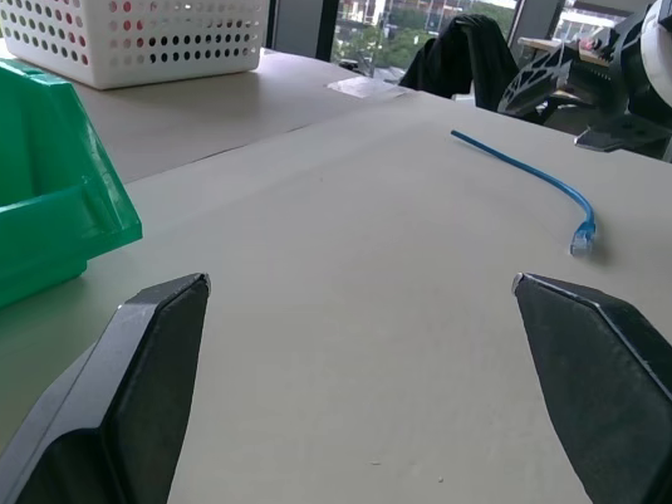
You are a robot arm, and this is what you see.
I need to know which of the spot at [88, 453] and the bin at pixel [9, 189] is farther from the camera. Answer in a sentence.
The more distant is the bin at pixel [9, 189].
distance the bin at pixel [9, 189] and the spot at [547, 184]
[inches] Answer in a sentence.
The distance is about 14.9 in.
distance camera the spot at [336, 270]
[inches] Answer in a sentence.
I'd estimate 9.9 in.
I'd like the distance from the camera to the spot at [547, 184]. [inches] Answer in a sentence.
The depth is 16.4 in.
From the camera's viewpoint, is the spot at [410, 246] closer in than the spot at [317, 415]?
no
How far off is the spot at [39, 273] from whoever took this picture? [inches] Tell me briefly.
Roughly 7.2 in.
Can you tell how far the spot at [98, 221] is from the camera? [inches] Answer in a sentence.
The spot at [98, 221] sits about 7.4 in away.
